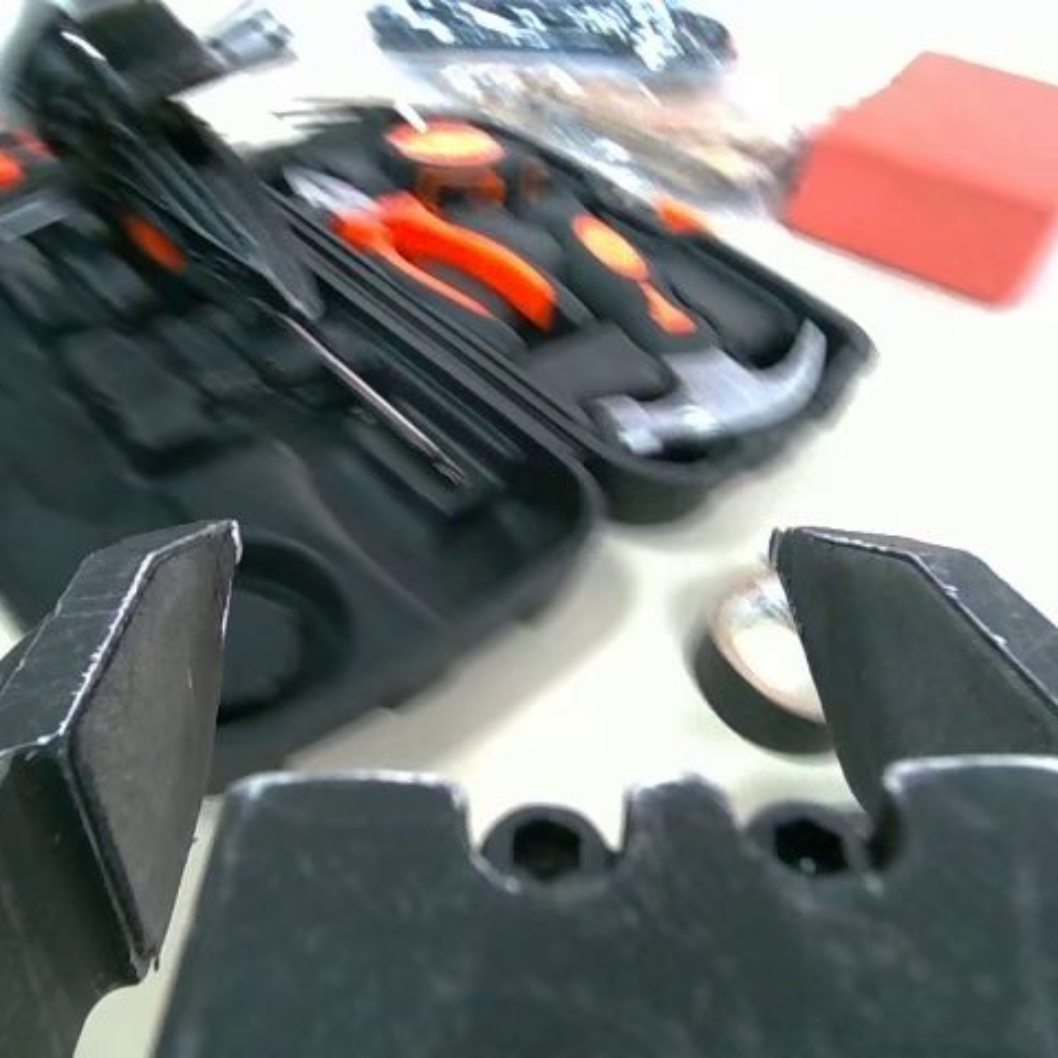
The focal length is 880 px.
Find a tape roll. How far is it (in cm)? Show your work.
Pixel: (748, 662)
Endpoints: (726, 596), (778, 751)
Apparent span = √((778 − 726)² + (751 − 596)²) = 163 px
Real span ≈ 4.3 cm
Depth = focal length × real span / apparent span = 880 × 4.3 / 163 = 23.2 cm
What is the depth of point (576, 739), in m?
0.210
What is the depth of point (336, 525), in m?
0.222
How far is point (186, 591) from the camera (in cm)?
8.3
